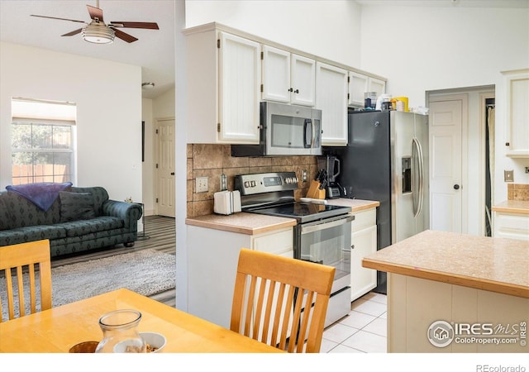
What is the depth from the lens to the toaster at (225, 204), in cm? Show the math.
Edge pixels: (213, 202), (241, 202)
True span across the view ≈ 20.1 cm
Span in pixels = 241 - 213 = 28 px
Focal length ≈ 410 px
Distance = focal length * true span / span in pixels = 410 * 20.1 / 28 = 294.3 cm
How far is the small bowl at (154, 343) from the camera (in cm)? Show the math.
Edge pixels: (141, 338), (166, 338)
True span across the view ≈ 6.3 cm
Span in pixels = 166 - 141 = 25 px
Distance = focal length * true span / span in pixels = 410 * 6.3 / 25 = 103.3 cm
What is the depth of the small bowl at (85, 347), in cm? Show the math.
Edge pixels: (70, 348), (96, 347)
True span across the view ≈ 7.0 cm
Span in pixels = sqrt((96 - 70)^2 + (348 - 347)^2) = 26 px
Distance = focal length * true span / span in pixels = 410 * 7.0 / 26 = 110.4 cm
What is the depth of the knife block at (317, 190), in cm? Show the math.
Edge pixels: (315, 180), (315, 199)
True span across the view ≈ 17.5 cm
Span in pixels = 199 - 180 = 19 px
Distance = focal length * true span / span in pixels = 410 * 17.5 / 19 = 377.6 cm
